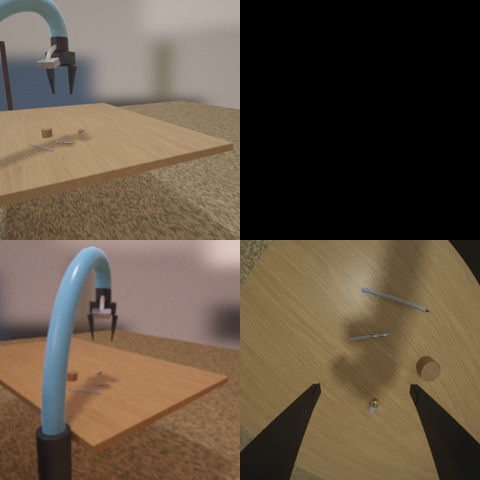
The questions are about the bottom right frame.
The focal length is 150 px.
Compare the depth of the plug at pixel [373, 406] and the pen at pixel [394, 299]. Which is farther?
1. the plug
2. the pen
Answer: 1
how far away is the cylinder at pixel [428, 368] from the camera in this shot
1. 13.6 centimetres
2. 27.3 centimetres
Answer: 2
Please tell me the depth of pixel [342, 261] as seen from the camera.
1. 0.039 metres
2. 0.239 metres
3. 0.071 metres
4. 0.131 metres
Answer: 2
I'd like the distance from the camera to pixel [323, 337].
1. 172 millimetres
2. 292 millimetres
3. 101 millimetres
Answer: 2
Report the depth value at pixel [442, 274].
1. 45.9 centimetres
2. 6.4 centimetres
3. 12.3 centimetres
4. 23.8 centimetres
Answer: 4
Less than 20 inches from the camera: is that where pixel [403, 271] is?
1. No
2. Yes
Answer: 2
